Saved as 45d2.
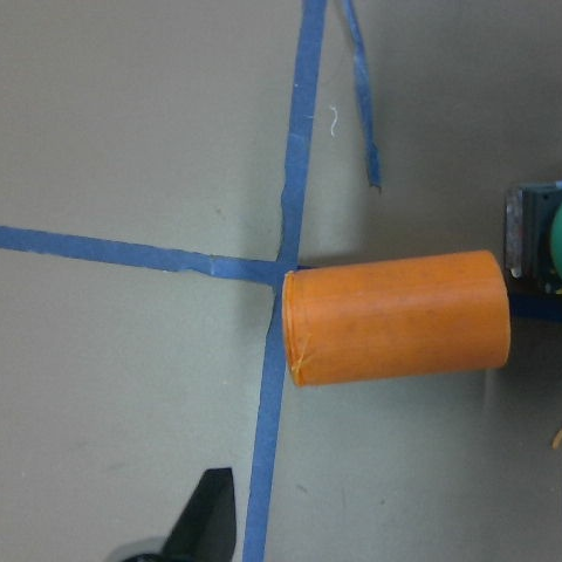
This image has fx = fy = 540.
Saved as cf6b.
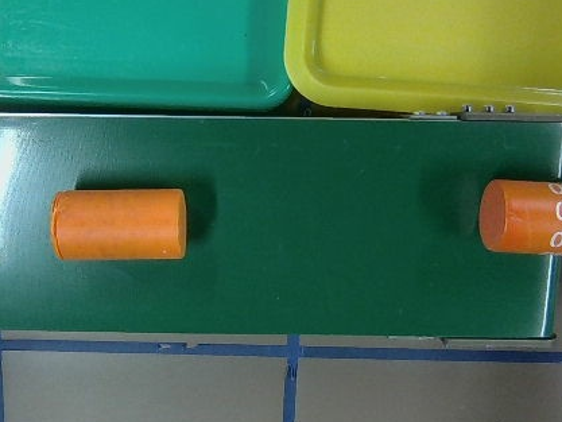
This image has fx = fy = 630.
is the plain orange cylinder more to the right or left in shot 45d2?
right
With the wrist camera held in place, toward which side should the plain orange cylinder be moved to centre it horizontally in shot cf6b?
right
